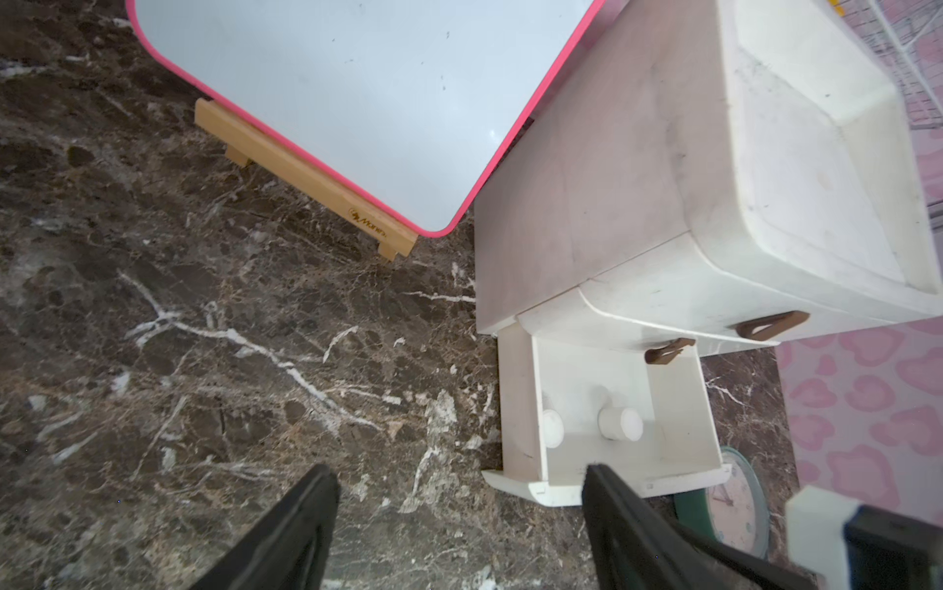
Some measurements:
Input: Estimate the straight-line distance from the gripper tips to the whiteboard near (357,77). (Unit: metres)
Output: Close to 0.257 m.
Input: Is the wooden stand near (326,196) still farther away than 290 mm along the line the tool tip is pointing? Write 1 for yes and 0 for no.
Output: 0
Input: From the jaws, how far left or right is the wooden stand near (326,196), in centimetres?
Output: Looks like 11.2 cm to the left.
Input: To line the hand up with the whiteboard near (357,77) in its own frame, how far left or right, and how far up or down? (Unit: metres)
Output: Go 0.075 m to the left and 0.111 m up.
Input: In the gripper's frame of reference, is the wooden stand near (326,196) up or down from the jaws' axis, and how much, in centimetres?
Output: It's 3.1 cm up in the gripper's frame.
